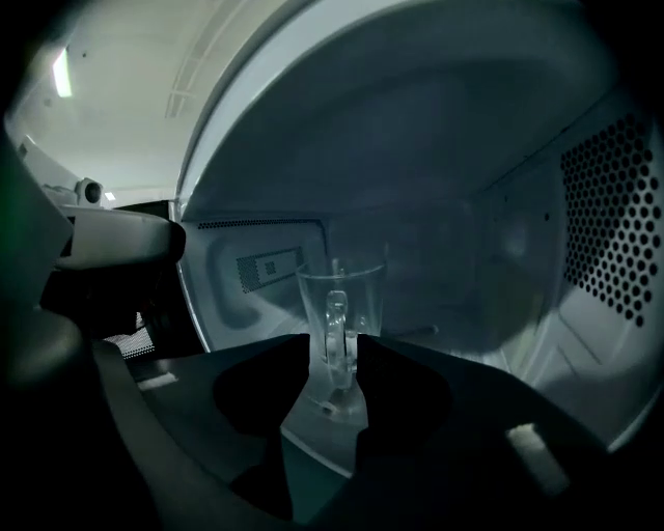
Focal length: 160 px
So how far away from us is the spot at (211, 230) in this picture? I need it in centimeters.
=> 16.9 cm
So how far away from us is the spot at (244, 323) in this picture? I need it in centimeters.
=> 21.5 cm
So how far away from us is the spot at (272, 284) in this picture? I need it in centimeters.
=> 27.0 cm
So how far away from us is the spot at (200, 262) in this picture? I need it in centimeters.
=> 15.9 cm
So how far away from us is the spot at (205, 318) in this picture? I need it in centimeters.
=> 16.3 cm
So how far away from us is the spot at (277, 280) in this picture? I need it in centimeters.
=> 28.1 cm
